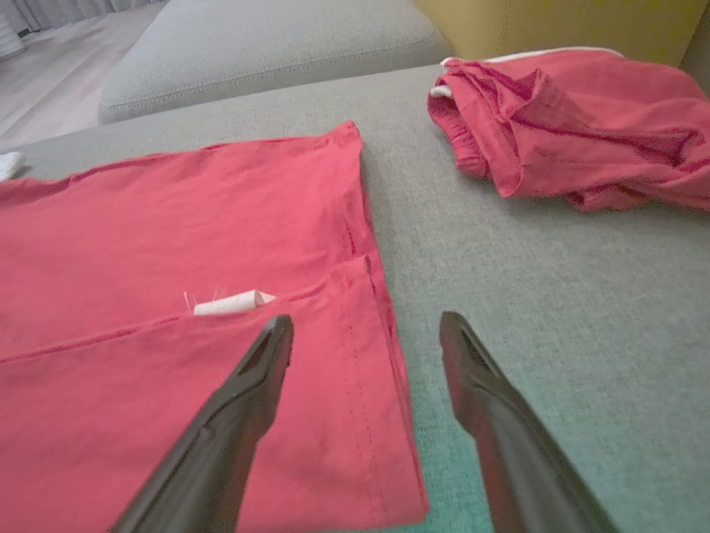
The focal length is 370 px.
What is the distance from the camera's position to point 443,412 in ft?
0.439

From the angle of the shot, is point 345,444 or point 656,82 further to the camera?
point 656,82

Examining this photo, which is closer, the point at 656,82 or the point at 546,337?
the point at 546,337

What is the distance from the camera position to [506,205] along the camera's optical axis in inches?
7.89

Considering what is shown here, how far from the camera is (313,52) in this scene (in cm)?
53.8

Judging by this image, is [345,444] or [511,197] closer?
[345,444]

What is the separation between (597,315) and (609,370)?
25 mm

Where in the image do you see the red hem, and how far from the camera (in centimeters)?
[360, 414], 12.7 centimeters

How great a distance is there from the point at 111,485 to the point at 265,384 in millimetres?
99

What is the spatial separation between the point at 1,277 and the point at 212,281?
13.4 cm

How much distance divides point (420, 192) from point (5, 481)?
0.761ft

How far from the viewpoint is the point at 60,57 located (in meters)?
2.258

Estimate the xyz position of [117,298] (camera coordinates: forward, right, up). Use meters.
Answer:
(0.181, -0.119, -0.016)

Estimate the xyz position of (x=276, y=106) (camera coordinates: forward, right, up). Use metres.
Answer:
(0.328, -0.068, 0.138)

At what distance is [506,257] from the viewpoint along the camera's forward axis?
0.177 metres

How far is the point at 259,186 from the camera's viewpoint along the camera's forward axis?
8.96 inches

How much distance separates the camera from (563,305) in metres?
0.157

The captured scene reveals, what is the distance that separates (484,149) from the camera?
196mm
